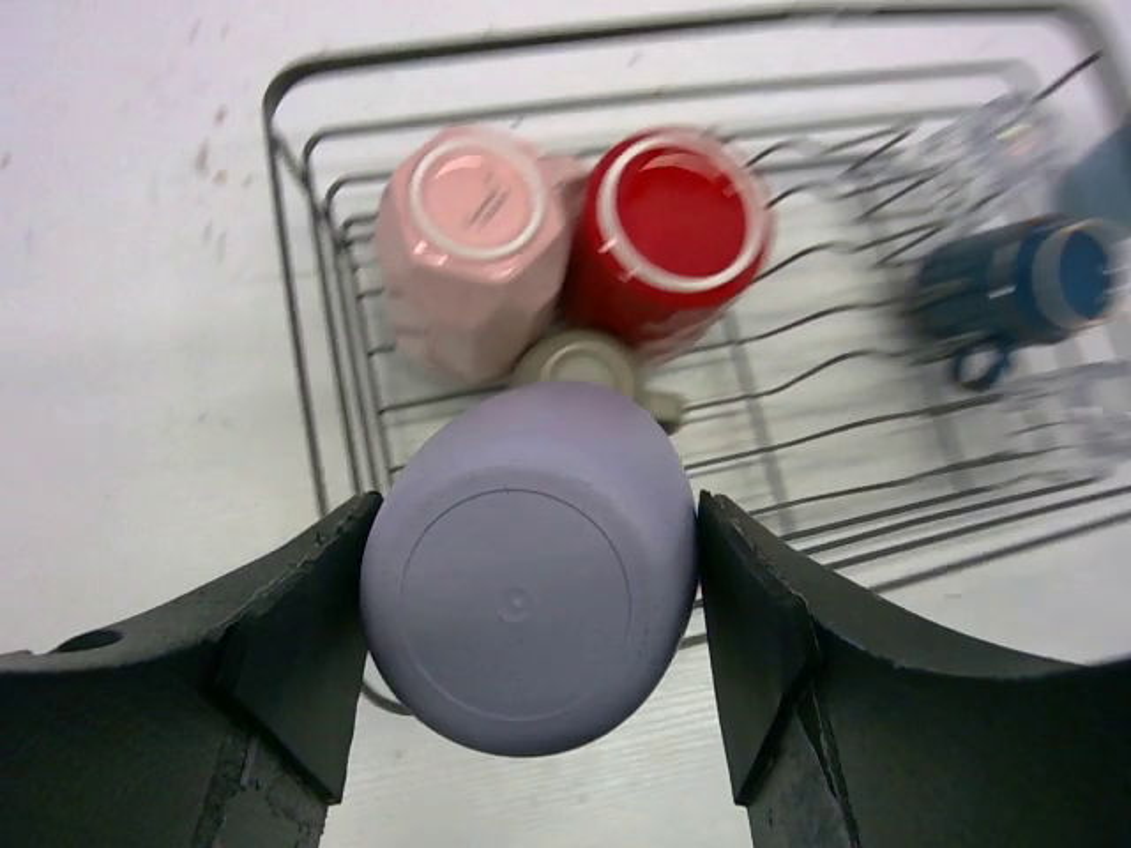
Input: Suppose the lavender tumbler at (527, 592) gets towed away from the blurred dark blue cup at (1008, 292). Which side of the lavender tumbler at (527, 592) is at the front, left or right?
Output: left
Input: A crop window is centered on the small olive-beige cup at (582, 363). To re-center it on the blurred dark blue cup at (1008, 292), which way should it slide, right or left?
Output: right
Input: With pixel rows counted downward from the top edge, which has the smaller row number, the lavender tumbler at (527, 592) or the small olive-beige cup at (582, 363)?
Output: the small olive-beige cup
